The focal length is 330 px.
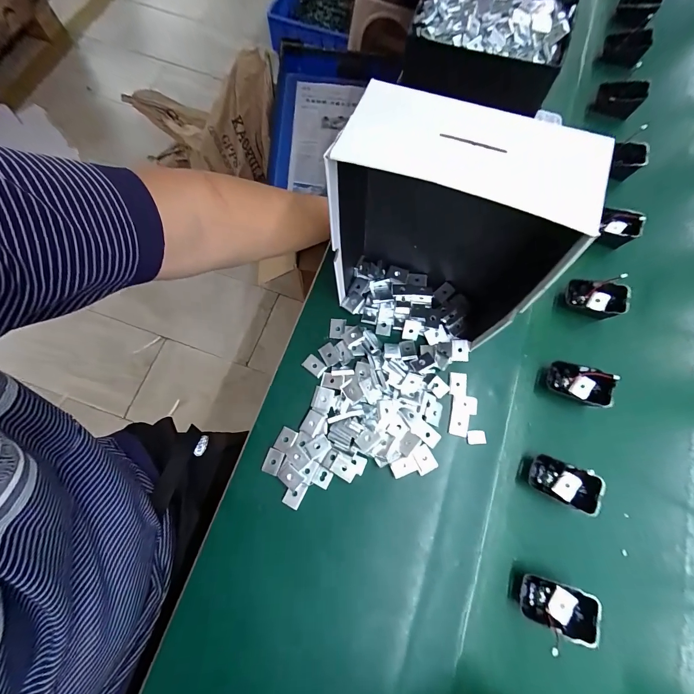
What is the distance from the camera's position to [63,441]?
0.933 feet

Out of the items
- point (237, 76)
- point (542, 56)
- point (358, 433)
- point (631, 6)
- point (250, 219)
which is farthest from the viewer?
point (237, 76)

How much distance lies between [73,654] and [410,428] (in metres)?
0.429

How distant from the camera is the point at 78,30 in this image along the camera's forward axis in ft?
4.632

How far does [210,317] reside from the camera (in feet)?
3.781

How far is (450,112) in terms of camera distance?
252 millimetres

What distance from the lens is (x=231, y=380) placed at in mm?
1142

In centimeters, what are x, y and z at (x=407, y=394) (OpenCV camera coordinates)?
(7.5, 5.9, 40.7)

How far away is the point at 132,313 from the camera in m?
1.153

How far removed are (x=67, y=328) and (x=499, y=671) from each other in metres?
1.405

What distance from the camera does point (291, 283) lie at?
3.908 ft

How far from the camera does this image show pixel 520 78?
21.09 inches

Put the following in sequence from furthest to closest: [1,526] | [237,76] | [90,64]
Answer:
1. [90,64]
2. [237,76]
3. [1,526]

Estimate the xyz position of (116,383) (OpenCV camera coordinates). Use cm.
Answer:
(-75.8, 12.1, 108.0)

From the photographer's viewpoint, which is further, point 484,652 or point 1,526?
point 484,652

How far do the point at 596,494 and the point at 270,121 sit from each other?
1.292 metres

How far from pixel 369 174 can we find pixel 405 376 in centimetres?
24.1

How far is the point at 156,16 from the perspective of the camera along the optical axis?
1541mm

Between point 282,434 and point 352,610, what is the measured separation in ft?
0.698

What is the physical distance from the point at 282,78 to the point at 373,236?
97.7cm

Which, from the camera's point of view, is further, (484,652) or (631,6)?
(631,6)

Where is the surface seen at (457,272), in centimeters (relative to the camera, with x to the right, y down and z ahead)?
(15.0, -10.1, 44.8)

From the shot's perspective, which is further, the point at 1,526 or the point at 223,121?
the point at 223,121
